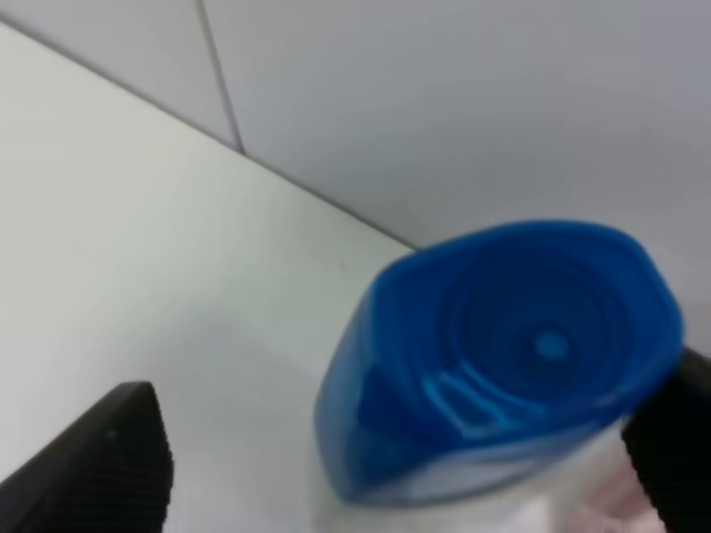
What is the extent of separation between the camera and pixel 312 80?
9.17 inches

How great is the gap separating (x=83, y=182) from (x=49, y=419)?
4.55 inches

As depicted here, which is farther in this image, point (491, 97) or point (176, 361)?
point (176, 361)

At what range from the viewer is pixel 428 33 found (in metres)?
0.18

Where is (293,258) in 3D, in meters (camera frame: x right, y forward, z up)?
(-0.027, 0.299, 0.006)

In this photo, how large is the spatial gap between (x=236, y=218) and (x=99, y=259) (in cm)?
6.2

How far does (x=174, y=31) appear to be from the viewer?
0.833ft

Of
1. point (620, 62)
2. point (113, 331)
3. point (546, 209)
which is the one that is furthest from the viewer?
point (113, 331)

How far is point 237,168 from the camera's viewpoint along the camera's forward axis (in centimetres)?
32.4

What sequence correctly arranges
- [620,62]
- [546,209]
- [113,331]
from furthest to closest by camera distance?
[113,331] → [546,209] → [620,62]

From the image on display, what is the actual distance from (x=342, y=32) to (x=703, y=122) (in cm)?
10.2

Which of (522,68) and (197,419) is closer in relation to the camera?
(522,68)

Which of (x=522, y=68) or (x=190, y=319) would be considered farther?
(x=190, y=319)

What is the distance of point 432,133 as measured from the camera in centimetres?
22.3

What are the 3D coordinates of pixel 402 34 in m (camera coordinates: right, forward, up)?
(0.014, 0.188, 0.066)

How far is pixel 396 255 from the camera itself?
0.985ft

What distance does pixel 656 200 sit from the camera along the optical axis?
0.19m

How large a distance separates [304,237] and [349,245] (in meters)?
0.02

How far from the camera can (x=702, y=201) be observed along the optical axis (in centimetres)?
18.0

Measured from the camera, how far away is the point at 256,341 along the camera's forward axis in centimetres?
27.8

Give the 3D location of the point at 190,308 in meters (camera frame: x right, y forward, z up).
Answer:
(-0.069, 0.285, -0.016)

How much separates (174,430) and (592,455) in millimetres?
158

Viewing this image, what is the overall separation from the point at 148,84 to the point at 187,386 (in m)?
0.14
